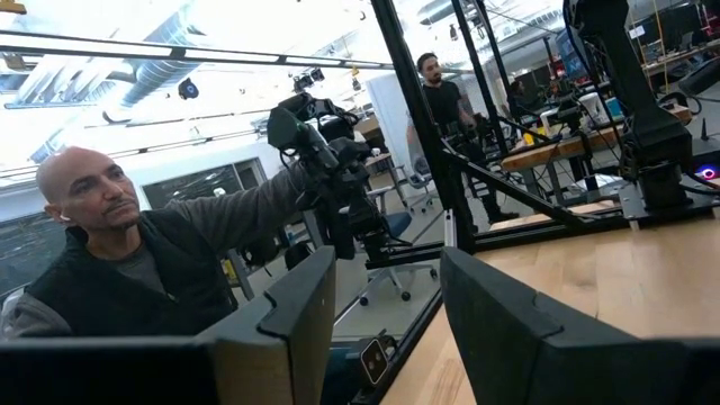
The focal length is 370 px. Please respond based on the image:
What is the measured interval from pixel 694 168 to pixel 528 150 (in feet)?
4.69

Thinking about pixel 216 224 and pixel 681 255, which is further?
pixel 216 224

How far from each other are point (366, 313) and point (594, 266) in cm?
236.2

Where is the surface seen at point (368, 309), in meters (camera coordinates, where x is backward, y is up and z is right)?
(-2.841, -0.847, 0.080)

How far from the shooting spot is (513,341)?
67mm

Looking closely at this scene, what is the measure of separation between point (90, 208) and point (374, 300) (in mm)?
2491

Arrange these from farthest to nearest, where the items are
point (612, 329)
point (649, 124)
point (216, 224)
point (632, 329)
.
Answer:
point (216, 224) → point (649, 124) → point (632, 329) → point (612, 329)

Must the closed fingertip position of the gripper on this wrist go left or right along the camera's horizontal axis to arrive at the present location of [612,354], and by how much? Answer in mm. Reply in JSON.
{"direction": "right", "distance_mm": 21}

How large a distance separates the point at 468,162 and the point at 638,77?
0.31 m

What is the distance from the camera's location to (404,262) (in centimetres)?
91.4

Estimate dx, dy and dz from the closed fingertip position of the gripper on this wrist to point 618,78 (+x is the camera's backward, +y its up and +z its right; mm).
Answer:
(-493, 223, 423)

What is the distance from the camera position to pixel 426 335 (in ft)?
1.82

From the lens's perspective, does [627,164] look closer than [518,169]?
Yes

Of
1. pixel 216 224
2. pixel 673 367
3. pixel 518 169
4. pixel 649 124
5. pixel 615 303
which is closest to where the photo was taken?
pixel 673 367

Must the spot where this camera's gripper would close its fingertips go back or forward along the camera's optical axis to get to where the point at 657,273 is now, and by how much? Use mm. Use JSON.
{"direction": "forward", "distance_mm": 375}

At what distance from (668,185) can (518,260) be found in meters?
0.27

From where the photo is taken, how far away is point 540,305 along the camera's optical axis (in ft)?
0.22

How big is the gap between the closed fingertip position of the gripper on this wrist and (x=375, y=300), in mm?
2955

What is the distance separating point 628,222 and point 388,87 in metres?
4.59

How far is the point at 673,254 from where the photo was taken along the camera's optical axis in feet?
1.68

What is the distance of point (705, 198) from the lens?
57.9 centimetres

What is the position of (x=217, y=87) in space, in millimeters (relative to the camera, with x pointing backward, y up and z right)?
(-4907, 1534, -1893)

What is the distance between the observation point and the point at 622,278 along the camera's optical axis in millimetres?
502

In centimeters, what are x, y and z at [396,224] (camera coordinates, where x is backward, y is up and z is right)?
(-285.9, -18.3, 30.0)

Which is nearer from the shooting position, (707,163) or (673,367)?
(673,367)

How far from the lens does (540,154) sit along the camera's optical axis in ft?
6.00

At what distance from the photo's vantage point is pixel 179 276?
0.78 metres
